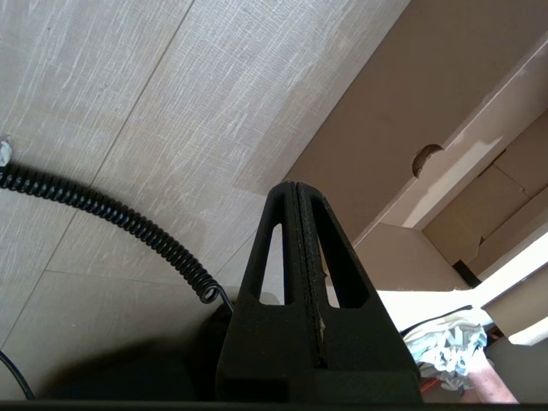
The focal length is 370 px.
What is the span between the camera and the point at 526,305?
94.4 cm

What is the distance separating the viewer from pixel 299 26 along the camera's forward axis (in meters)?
0.289

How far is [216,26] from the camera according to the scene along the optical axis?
0.873ft

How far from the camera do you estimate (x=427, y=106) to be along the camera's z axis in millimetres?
277

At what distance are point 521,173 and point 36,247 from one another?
1.846 feet

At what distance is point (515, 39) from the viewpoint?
0.781ft

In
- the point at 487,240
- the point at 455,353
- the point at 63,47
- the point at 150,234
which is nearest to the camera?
the point at 63,47

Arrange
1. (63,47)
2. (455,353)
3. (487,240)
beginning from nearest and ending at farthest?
(63,47)
(487,240)
(455,353)

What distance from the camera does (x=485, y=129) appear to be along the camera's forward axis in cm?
46.2

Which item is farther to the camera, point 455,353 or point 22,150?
point 455,353

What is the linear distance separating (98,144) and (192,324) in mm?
323

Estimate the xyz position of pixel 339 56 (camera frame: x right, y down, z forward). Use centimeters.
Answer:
(5.6, -12.7, 31.9)

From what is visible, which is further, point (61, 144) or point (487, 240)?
point (487, 240)

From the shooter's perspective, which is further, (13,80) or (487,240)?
(487,240)

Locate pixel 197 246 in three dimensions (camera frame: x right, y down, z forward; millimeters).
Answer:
(-87, 47, 419)

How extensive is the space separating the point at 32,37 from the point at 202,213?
210 mm

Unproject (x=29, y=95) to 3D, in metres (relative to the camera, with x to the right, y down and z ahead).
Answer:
(-0.168, -0.076, 0.251)

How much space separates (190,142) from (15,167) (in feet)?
0.440

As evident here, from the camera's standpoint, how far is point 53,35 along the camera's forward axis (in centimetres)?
23.3

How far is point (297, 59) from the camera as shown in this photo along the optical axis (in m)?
0.307

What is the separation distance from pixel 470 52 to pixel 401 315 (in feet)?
2.227

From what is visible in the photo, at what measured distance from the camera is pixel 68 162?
0.295 m

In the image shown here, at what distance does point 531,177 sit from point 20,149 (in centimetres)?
55.0
